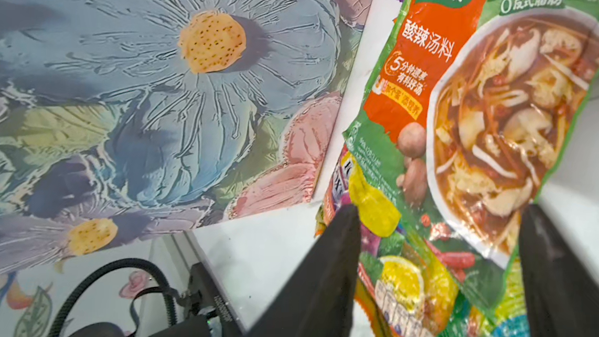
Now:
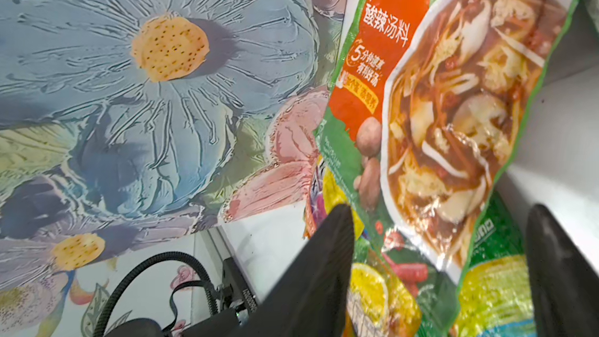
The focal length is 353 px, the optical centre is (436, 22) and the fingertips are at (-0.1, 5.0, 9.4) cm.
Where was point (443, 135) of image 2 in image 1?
[494, 141]
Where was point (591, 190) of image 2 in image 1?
out of view
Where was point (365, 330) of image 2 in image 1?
[398, 317]
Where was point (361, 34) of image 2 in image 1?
[400, 47]
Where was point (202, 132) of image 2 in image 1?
[227, 126]
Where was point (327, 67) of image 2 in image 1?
[342, 74]
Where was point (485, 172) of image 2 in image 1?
[531, 175]
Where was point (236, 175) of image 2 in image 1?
[249, 172]
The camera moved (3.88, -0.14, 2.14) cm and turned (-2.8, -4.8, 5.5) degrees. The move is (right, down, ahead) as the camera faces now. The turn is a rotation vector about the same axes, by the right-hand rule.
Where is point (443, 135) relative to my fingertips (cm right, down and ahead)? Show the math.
Match in image 1: (494, 141)
Lens distortion: small
With the camera's turn undone = (494, 141) rotated by (2.8, 4.8, -5.5) degrees = (534, 117)
Parallax in x = 534 − 443 = 91 px
Pixels from centre = 534 − 436 = 98 px
Depth = (focal length × move right − pixels from centre × move ahead) / parallax = (353 × 3.88 − 98 × 2.14) / 91 = (1369.64 − 209.72) / 91 = 1159.92 / 91 = 12.7 cm
Right of the camera ≈ 0.3 cm
Down from the camera ≈ 3.8 cm
Offset = (right, down, depth) − fingertips = (0.3, 3.8, 12.7) − (-0.1, 5.0, 9.4) = (0.4, -1.2, 3.3) cm
Between the fingers? no
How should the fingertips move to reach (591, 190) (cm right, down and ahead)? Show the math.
Match in image 1: out of view, so can't triangulate
Estimated depth ≈ 14.5 cm
Right of the camera ≈ 6.4 cm
Down from the camera ≈ 6.5 cm
Offset = (right, down, depth) − fingertips = (6.4, 6.5, 14.5) − (-0.1, 5.0, 9.4) = (6.5, 1.5, 5.1) cm
Between the fingers? no
